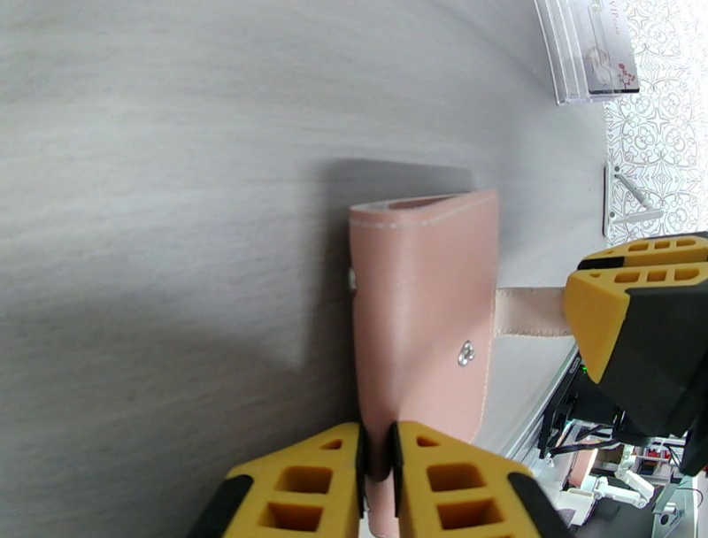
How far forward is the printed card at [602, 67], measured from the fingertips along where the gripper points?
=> approximately 8in
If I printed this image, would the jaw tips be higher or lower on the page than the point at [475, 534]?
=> higher
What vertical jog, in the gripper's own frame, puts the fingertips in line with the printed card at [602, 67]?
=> up 5in
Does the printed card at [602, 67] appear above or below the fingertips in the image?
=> above
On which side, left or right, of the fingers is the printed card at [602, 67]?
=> right
